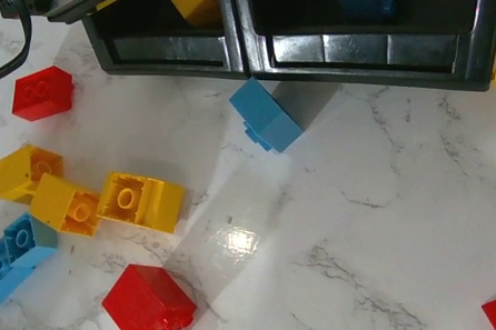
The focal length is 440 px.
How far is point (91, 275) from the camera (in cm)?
31.3
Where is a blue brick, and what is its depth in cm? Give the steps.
Position in the image: (271, 128)
Endpoints: (237, 92), (287, 145)
Size in pixels = √((287 − 237)² + (145 − 92)²) = 73 px
Physical size ≈ 4.2 cm
Distance = focal length × physical size ÷ size in pixels = 440 × 4.2 ÷ 73 = 25.3 cm
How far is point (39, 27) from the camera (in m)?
0.410
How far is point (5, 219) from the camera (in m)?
0.374
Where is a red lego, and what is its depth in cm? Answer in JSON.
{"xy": [148, 306], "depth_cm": 24.5}
